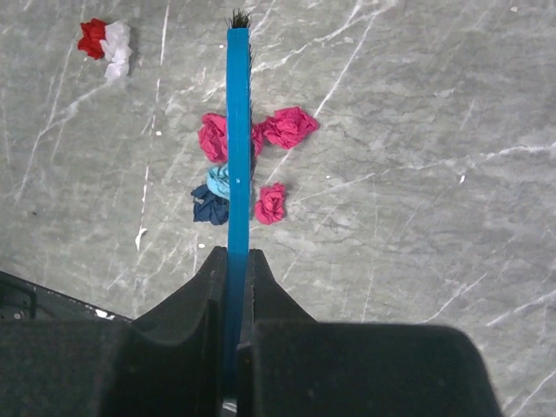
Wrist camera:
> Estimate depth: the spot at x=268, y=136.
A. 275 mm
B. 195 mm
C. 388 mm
C. 388 mm
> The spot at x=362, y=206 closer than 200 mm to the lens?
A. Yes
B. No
B. No
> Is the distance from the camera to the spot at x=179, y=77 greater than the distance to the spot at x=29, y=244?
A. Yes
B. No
B. No
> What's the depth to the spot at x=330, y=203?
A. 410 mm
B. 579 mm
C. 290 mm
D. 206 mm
A. 410 mm
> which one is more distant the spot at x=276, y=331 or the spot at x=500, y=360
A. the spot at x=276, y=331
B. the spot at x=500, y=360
B. the spot at x=500, y=360
